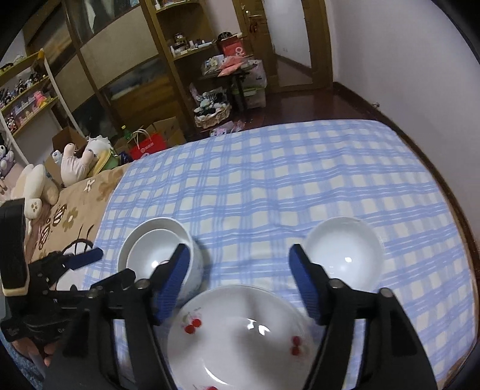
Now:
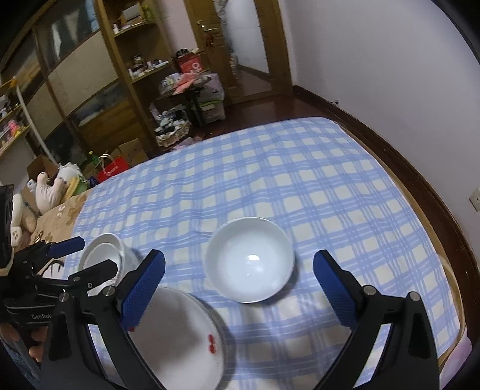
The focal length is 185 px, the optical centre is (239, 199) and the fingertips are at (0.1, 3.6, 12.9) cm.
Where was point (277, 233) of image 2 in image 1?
[369, 235]
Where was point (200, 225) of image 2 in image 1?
[280, 218]
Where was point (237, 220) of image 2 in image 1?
[335, 218]
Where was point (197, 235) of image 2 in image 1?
[279, 228]
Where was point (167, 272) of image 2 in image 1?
[240, 268]
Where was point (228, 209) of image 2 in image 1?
[308, 204]
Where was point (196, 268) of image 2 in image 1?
[279, 265]
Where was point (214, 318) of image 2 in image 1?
[301, 318]
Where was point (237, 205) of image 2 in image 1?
[317, 200]
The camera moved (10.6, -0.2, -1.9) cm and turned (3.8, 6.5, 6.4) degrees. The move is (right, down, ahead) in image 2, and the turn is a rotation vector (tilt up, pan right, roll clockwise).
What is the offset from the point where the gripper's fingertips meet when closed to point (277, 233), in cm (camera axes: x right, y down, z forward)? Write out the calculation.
In image 1: (369, 235)
Lens distortion: too large to triangulate
Depth by eye: about 23.1 cm
Right of the camera: about 4.8 cm
Down from the camera: about 4.4 cm
Offset = (right, down, depth) - fingertips = (4.8, 4.4, 23.1) - (0.1, 3.6, 12.9) = (4.7, 0.8, 10.2) cm
Between the fingers? no
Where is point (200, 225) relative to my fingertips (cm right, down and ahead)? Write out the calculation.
In image 1: (280, 218)
Lens distortion: small
Corrected for the turn = (280, 218) rotated by (-3.8, -6.5, -6.4) degrees = (261, 227)
Parallax in x = 261 - 200 = 61 px
Pixels from centre = 261 - 239 = 22 px
Depth = (focal length * move right - pixels from centre * move ahead) / parallax = (185 * 10.6 - 22 * (-1.9)) / 61 = (1961 - (-41.8)) / 61 = 2002.8 / 61 = 32.8 cm
Right of the camera: about -7.0 cm
Down from the camera: about 4.8 cm
Offset = (right, down, depth) - fingertips = (-7.0, 4.8, 32.8) - (0.1, 3.6, 12.9) = (-7.1, 1.2, 19.9) cm
Between the fingers? no
